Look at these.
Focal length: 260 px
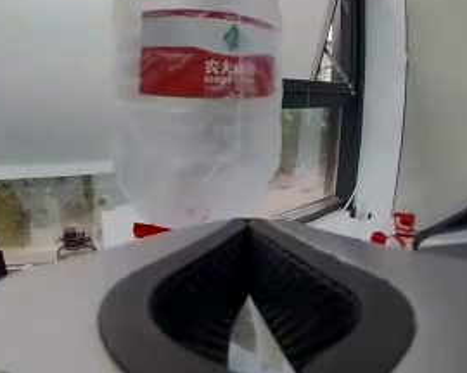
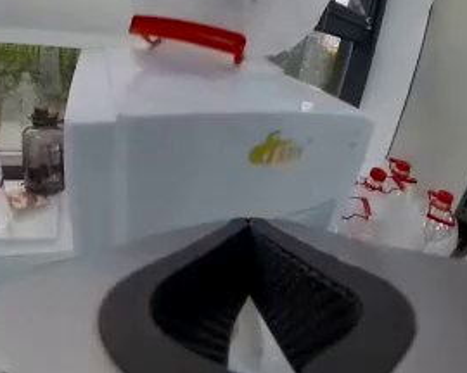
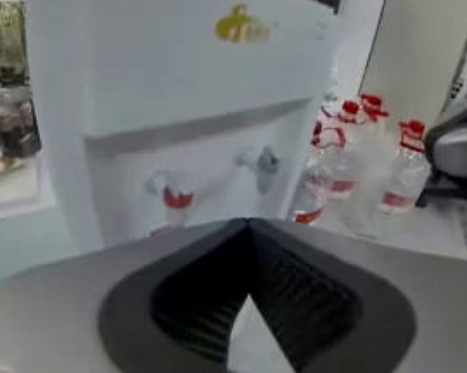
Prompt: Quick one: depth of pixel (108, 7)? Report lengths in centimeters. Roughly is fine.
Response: 12 cm.

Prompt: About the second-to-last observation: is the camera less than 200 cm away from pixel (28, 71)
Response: Yes.

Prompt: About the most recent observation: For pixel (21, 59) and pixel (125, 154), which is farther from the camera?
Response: Pixel (21, 59).

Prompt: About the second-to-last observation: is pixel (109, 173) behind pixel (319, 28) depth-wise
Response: No.

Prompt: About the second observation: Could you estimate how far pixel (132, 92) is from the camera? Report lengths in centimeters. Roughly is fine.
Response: 17 cm.

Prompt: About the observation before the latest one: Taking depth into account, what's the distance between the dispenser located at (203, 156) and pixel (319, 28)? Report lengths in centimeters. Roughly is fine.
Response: 109 cm.

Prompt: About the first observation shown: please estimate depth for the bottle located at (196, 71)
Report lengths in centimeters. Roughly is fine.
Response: 26 cm.

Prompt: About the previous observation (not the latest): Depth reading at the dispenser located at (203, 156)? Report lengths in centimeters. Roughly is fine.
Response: 17 cm.

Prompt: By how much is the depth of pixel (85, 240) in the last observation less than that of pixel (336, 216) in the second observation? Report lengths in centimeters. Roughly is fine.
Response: 10 cm.

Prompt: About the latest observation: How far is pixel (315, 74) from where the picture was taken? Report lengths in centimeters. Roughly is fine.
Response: 26 cm.

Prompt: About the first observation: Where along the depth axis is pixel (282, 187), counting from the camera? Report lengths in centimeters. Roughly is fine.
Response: 146 cm.

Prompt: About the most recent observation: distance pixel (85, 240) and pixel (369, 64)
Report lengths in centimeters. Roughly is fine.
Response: 139 cm.

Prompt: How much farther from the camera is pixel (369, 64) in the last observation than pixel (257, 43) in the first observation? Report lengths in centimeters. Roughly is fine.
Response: 85 cm.

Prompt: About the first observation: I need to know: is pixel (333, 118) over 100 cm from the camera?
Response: Yes.

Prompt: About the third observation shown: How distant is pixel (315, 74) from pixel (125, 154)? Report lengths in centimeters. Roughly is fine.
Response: 21 cm.

